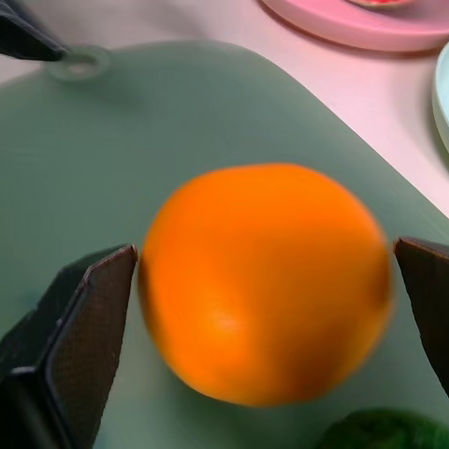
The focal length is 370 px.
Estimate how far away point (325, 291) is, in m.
0.082
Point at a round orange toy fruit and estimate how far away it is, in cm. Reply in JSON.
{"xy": [265, 282], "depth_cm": 8.2}
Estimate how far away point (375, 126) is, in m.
0.213
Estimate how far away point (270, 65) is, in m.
0.235
